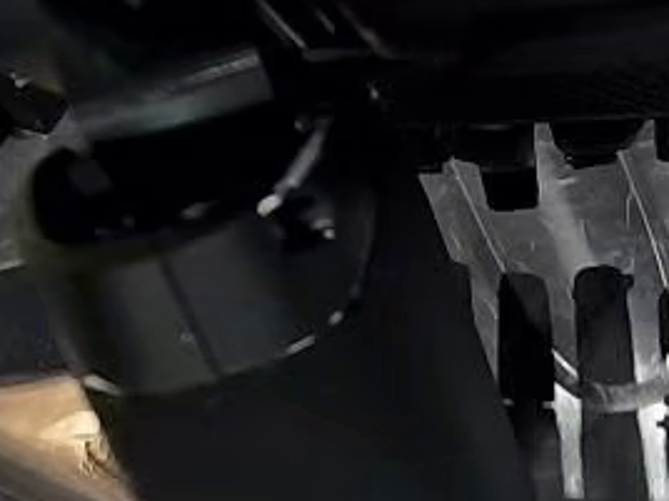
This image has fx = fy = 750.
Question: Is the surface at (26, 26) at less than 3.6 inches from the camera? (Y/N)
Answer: Y

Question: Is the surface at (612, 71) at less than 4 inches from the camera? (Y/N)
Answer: Y

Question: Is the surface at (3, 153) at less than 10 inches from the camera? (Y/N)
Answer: N

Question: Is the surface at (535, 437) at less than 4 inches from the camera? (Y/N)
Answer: N

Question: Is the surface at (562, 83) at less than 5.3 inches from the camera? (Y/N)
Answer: Y

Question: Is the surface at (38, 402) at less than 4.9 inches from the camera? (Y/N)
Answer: N

